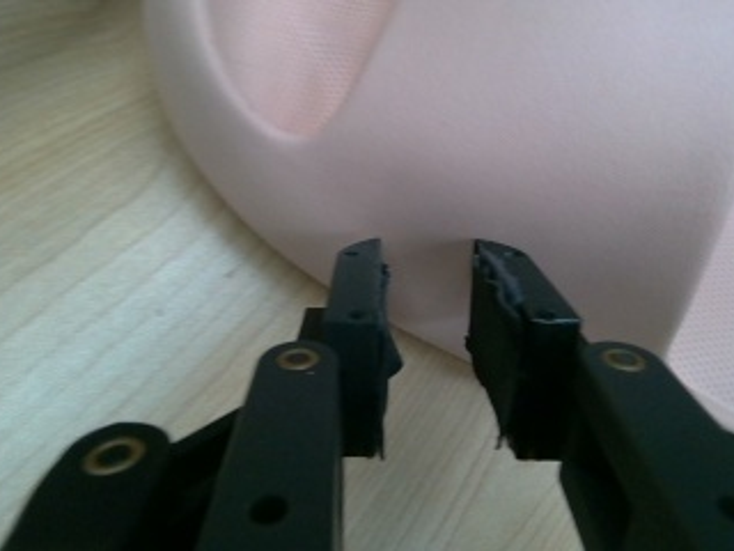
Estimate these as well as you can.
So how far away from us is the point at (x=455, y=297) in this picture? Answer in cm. 11.1 cm
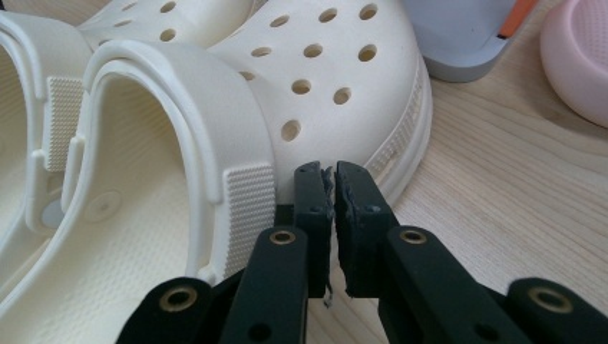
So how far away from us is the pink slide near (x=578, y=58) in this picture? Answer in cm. 14.3 cm
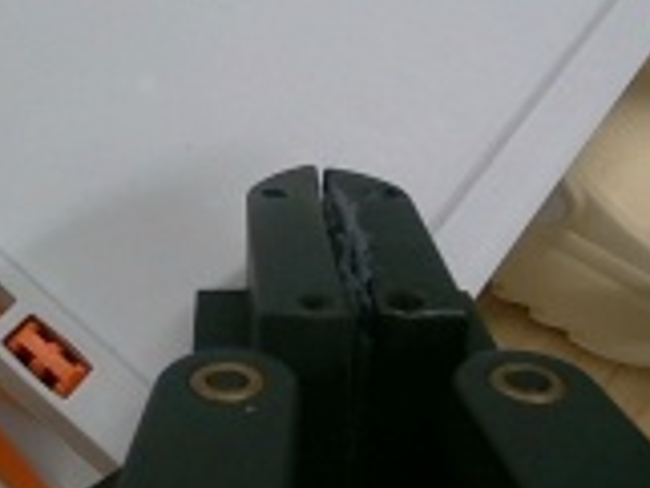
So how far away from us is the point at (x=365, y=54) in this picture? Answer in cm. 13.3 cm
